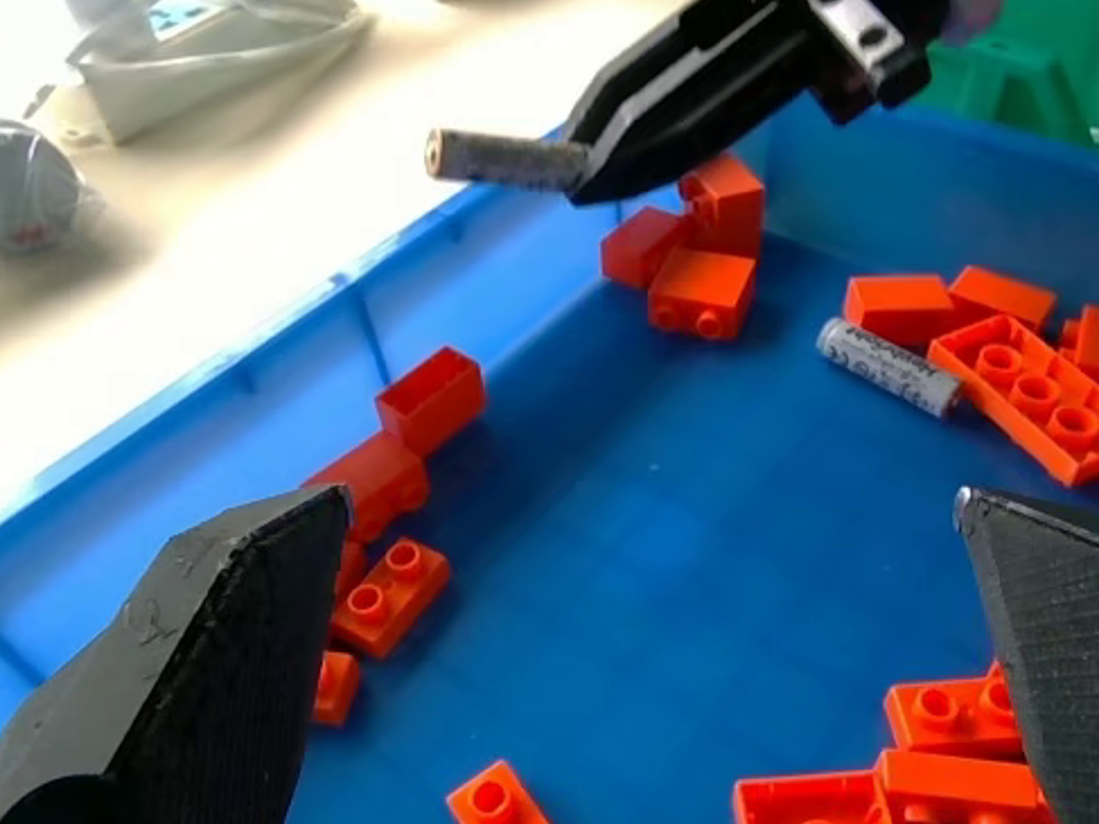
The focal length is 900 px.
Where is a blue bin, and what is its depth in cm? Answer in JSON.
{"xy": [702, 547], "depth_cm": 23.3}
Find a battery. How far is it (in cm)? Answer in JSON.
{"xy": [899, 371], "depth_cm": 25.8}
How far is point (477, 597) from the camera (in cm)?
22.7
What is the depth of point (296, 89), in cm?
45.0
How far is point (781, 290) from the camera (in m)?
0.303
